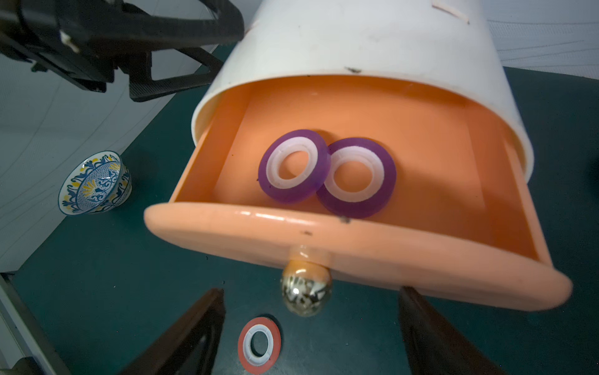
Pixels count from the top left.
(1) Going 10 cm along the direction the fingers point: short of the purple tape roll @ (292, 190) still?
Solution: No
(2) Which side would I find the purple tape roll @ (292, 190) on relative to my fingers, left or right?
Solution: Left
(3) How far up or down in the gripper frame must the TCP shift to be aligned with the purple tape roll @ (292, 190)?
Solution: 2.8 cm up
